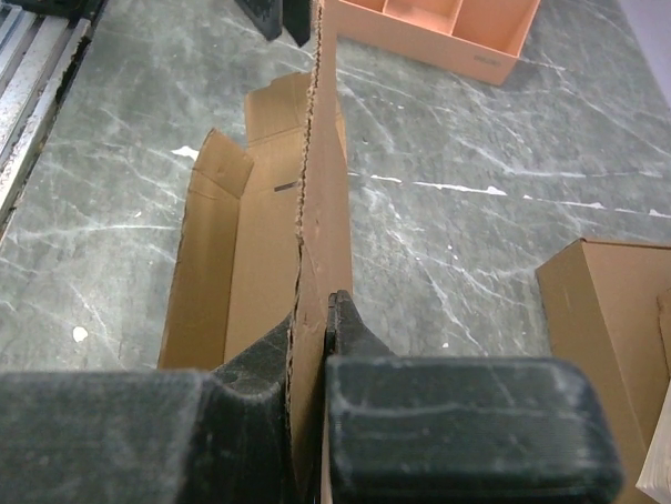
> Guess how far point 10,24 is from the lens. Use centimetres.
42.6 cm
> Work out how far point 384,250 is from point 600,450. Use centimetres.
35.7 cm
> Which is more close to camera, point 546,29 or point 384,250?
point 384,250
